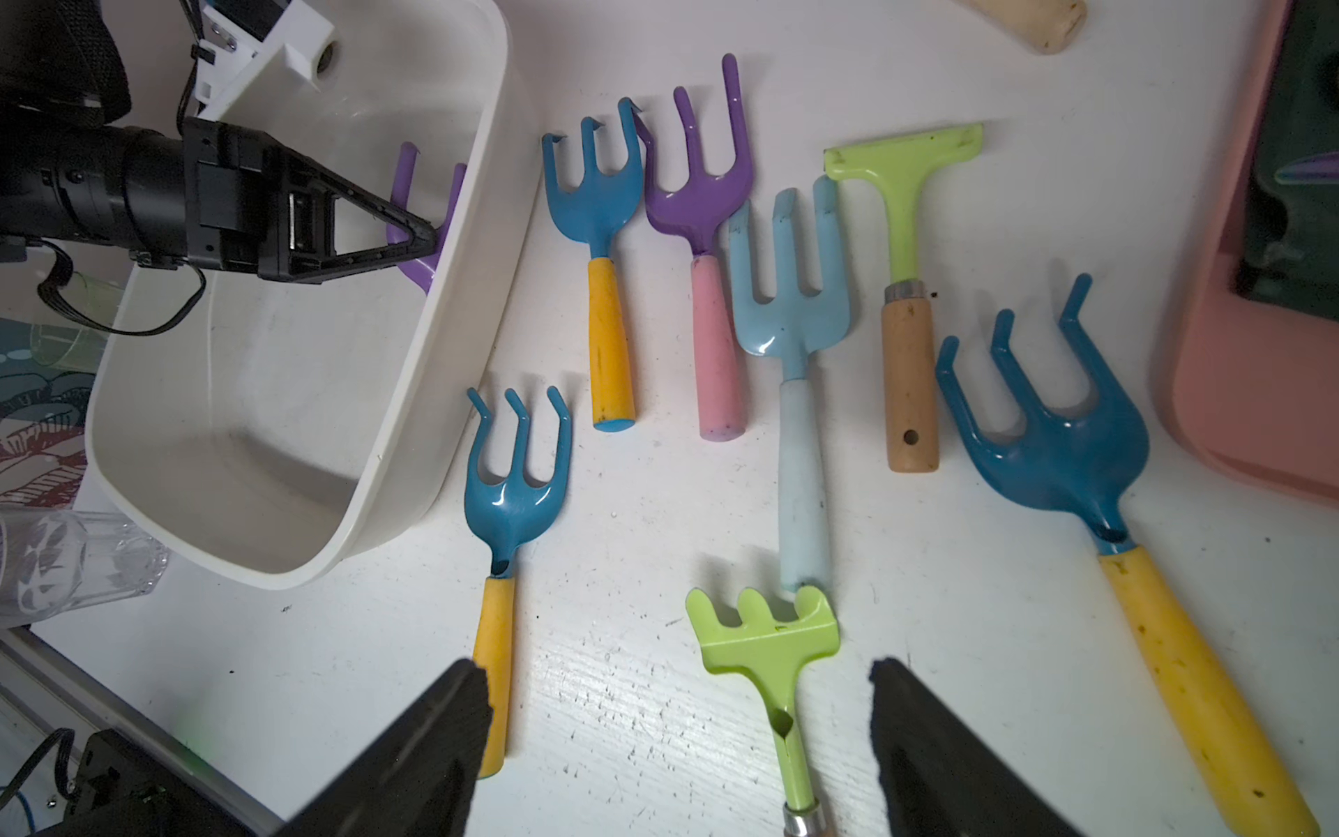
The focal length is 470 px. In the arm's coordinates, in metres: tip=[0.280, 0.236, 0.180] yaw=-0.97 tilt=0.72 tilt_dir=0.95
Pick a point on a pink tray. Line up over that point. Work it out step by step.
Pink tray: pixel (1224, 399)
Where the gripper would land: (755, 588)
Offset right in the image ≈ 0.202 m
Offset up in the image ≈ 0.081 m
Image right, in the arm's axes = (cos(yaw), sin(yaw)) = (cos(-0.97), sin(-0.97)) = (0.565, -0.825)
Image up, in the arm's axes = (-sin(yaw), cos(yaw)) = (0.825, 0.565)
Move = offset right * image right + offset up * image up = 0.202 * (0.565, -0.825) + 0.081 * (0.825, 0.565) = (0.181, -0.121) m
Goal = tip + move = (0.280, 0.236) + (0.181, -0.121) = (0.461, 0.115) m
Distance to move = sqrt(0.181^2 + (-0.121)^2) = 0.218 m
Lined up to begin with (within 0.02 m)? 0.218 >= 0.02, so no
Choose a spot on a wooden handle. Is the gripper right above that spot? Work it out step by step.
Wooden handle: pixel (909, 321)
Where the gripper would land: (755, 588)
Offset right in the image ≈ 0.079 m
Offset up in the image ≈ 0.122 m
Image right, in the arm's axes = (cos(yaw), sin(yaw)) = (cos(-0.97), sin(-0.97)) = (0.565, -0.825)
Image up, in the arm's axes = (-sin(yaw), cos(yaw)) = (0.825, 0.565)
Move = offset right * image right + offset up * image up = 0.079 * (0.565, -0.825) + 0.122 * (0.825, 0.565) = (0.145, 0.004) m
Goal = tip + move = (0.280, 0.236) + (0.145, 0.004) = (0.425, 0.240) m
Distance to move = sqrt(0.145^2 + 0.004^2) = 0.145 m
Lined up (within 0.02 m)? 0.145 >= 0.02, so no
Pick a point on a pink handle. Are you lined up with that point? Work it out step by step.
Pink handle: pixel (713, 335)
Where the gripper would land: (755, 588)
Offset right in the image ≈ -0.021 m
Offset up in the image ≈ 0.127 m
Image right, in the arm's axes = (cos(yaw), sin(yaw)) = (cos(-0.97), sin(-0.97)) = (0.565, -0.825)
Image up, in the arm's axes = (-sin(yaw), cos(yaw)) = (0.825, 0.565)
Move = offset right * image right + offset up * image up = -0.021 * (0.565, -0.825) + 0.127 * (0.825, 0.565) = (0.093, 0.089) m
Goal = tip + move = (0.280, 0.236) + (0.093, 0.089) = (0.373, 0.325) m
Distance to move = sqrt(0.093^2 + 0.089^2) = 0.129 m
Lined up (within 0.02 m)? 0.129 >= 0.02, so no
